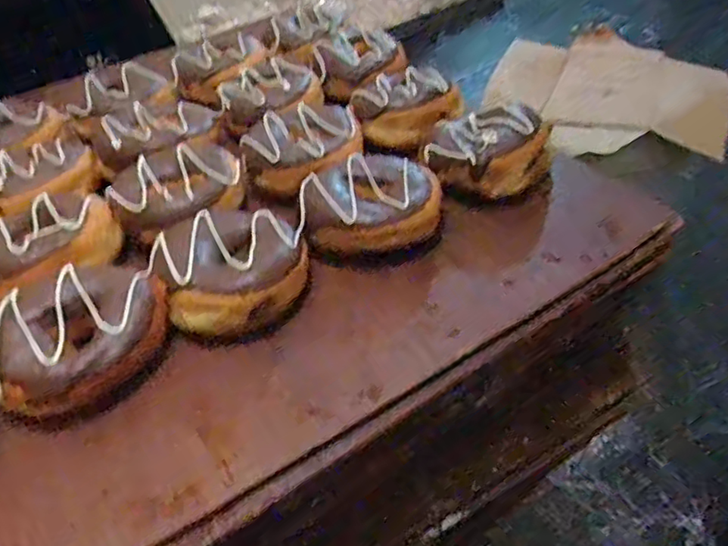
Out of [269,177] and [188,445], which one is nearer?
[188,445]

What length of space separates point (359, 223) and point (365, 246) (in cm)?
2.0

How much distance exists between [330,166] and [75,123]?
27.7 centimetres

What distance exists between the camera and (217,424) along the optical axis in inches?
12.72

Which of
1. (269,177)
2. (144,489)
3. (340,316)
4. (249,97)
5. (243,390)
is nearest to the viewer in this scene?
(144,489)

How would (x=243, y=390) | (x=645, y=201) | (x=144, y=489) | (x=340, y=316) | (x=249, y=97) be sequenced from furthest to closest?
(x=645, y=201) > (x=249, y=97) > (x=340, y=316) > (x=243, y=390) > (x=144, y=489)

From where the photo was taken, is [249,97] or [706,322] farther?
[706,322]

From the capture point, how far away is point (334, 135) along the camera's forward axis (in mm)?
468

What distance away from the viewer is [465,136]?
43.9 cm

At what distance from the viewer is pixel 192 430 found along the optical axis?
0.323 m

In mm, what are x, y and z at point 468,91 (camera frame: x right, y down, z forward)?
(382, -666, 2151)

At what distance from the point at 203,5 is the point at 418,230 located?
1867 mm

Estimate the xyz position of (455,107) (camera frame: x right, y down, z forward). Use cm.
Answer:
(7.8, -13.9, 49.6)

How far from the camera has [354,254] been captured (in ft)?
1.270

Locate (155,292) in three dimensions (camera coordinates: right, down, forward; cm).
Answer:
(-12.9, 1.2, 36.6)

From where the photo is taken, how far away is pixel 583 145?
2.771ft

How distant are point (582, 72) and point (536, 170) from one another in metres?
0.644

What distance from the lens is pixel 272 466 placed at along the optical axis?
11.86 inches

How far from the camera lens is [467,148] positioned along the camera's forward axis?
0.427 meters

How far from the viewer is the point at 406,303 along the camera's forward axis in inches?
14.77

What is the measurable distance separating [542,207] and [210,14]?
1810mm

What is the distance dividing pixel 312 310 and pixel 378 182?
109 millimetres

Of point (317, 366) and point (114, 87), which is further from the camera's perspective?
point (114, 87)
